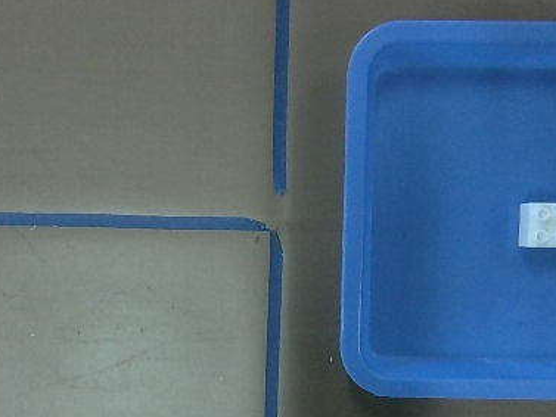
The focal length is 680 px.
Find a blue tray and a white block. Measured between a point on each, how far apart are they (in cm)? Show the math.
Blue tray: at (477, 120), depth ≈ 50.5 cm
White block: at (544, 223), depth ≈ 49.2 cm
Difference across the image ≈ 8.9 cm
Depth difference = 50.5 - 49.2 = 1.3 cm
Distance = √(difference across the image² + depth difference²) = √(8.9² + 1.3²) = 9.0 cm
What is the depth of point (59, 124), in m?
0.52
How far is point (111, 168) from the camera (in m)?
0.52
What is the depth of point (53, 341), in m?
0.53
